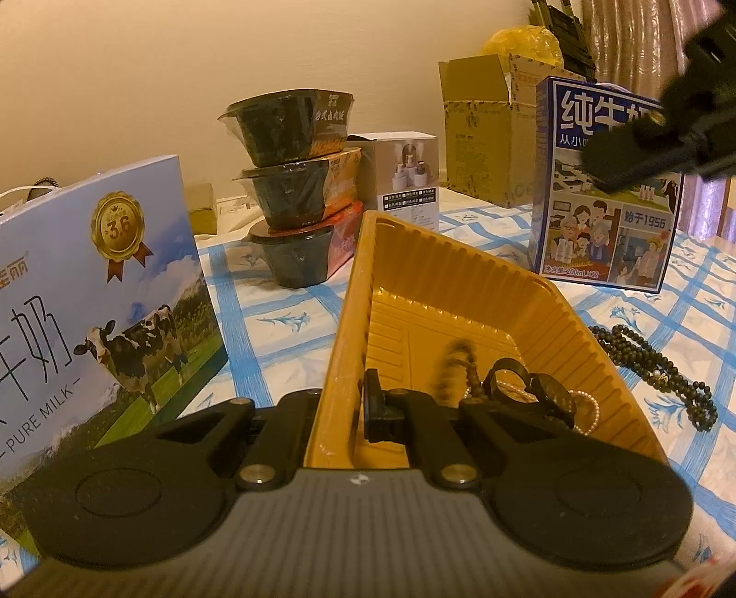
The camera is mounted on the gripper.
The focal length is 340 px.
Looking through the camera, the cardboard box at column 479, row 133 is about 79 cm away.
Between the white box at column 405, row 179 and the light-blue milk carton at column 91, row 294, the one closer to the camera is the light-blue milk carton.
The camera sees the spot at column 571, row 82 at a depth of 31 cm.
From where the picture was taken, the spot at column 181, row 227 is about 25 cm away.
